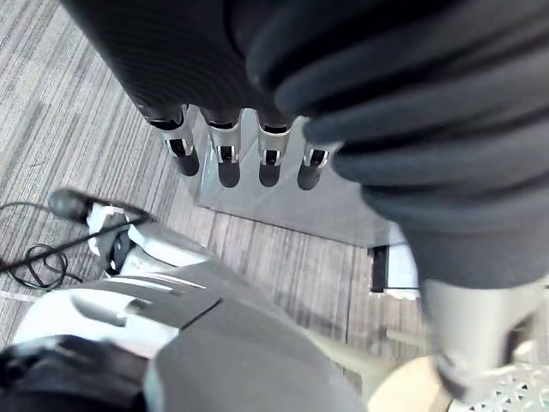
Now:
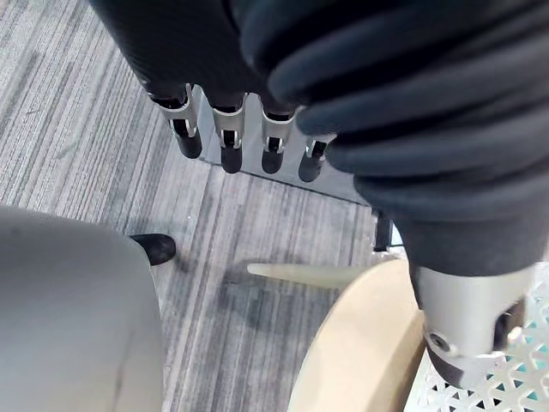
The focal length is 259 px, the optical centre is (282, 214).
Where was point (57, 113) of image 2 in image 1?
[62, 166]
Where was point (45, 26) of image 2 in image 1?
[51, 77]
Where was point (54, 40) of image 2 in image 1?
[60, 91]
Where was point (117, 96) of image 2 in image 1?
[124, 148]
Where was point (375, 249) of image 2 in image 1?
[372, 289]
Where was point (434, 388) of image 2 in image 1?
out of view
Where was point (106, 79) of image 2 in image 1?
[113, 130]
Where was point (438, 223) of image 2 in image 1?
on the gripper
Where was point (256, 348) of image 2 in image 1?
hidden
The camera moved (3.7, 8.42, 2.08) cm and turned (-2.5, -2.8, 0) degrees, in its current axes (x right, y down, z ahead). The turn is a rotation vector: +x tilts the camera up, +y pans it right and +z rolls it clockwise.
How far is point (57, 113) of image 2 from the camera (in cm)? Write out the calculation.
Same point in image 1: (62, 166)
Lens distortion: small
Without the rotation = (62, 166) rotated by (2.5, 2.8, 0) degrees = (81, 156)
Shift in y = 156 - 113 = 43 px
Pixels from centre = 156 - 214 = -58 px
Depth = (focal length * move down - pixels from centre * move ahead) / shift = (259 * 8.42 - (-58) * 2.08) / 43 = (2180.78 - (-120.64)) / 43 = 2301.42 / 43 = 53.5 cm
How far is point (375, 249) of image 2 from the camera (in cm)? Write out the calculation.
Same point in image 1: (372, 289)
Lens distortion: small
Without the rotation = (372, 289) rotated by (2.5, 2.8, 0) degrees = (385, 278)
Shift in y = 278 - 249 = 29 px
Pixels from centre = 278 - 214 = 64 px
Depth = (focal length * move down - pixels from centre * move ahead) / shift = (259 * 8.42 - 64 * 2.08) / 29 = (2180.78 - 133.12) / 29 = 2047.66 / 29 = 70.6 cm
